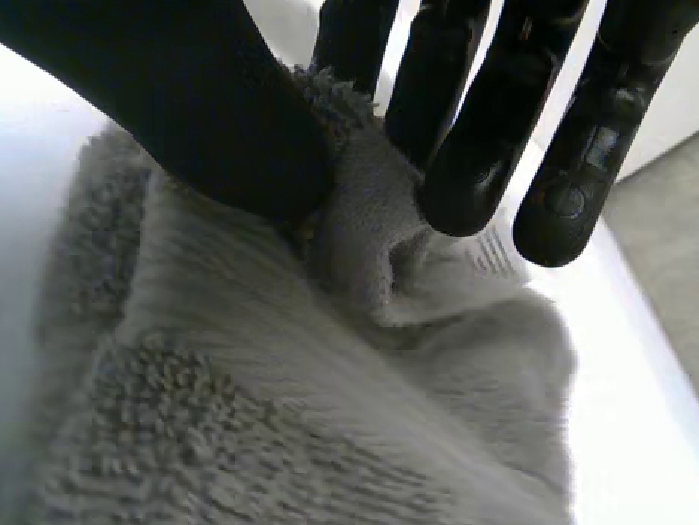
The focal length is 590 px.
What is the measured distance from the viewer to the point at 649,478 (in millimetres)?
370

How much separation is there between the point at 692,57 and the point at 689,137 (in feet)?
0.42

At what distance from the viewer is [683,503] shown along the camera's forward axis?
0.39 m

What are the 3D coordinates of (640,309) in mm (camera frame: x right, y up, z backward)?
(334, -54, -661)

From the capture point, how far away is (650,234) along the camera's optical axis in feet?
2.49

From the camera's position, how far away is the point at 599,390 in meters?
0.39

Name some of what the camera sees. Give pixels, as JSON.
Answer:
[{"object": "grey towel", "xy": [274, 464]}]

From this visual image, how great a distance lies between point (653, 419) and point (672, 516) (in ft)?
0.33

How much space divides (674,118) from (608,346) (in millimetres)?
426

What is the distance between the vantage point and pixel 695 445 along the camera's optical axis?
50.5 cm

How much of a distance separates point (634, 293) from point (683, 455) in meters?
0.27

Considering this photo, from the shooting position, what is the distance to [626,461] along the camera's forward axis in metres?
0.36

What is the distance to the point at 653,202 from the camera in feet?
2.55

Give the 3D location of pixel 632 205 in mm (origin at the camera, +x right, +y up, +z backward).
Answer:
(396, 80, -801)

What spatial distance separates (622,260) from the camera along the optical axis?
0.75m
